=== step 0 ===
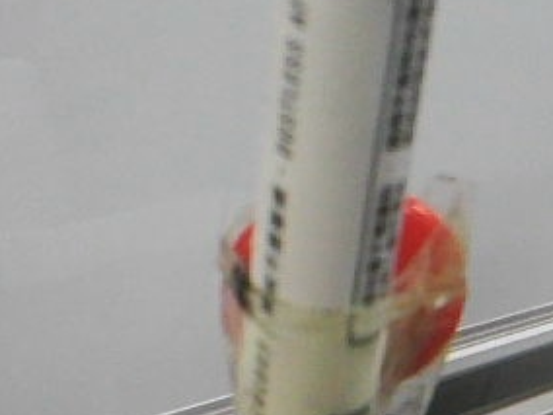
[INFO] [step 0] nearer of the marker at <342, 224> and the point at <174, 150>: the marker at <342, 224>
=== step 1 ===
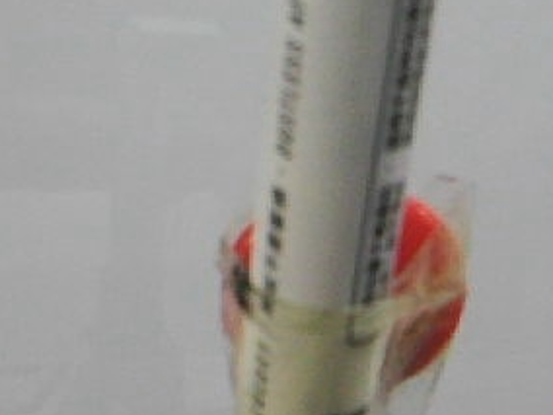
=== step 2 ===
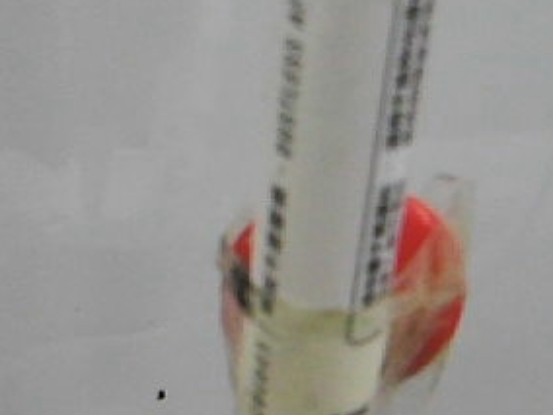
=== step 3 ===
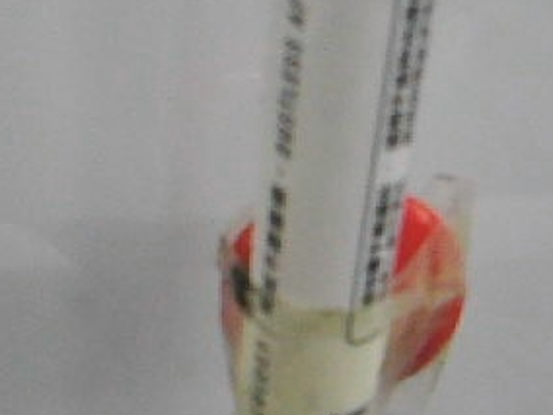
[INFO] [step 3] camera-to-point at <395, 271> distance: 10.8 cm
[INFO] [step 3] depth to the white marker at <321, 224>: 8.8 cm
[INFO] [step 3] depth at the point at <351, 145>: 8.5 cm
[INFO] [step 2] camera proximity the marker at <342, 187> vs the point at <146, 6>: the marker at <342, 187>
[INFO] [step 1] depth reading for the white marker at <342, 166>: 8.5 cm
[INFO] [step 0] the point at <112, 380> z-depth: 29.8 cm
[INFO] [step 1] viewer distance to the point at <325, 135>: 8.4 cm
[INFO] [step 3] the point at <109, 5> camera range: 12.8 cm
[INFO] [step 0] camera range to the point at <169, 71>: 27.9 cm
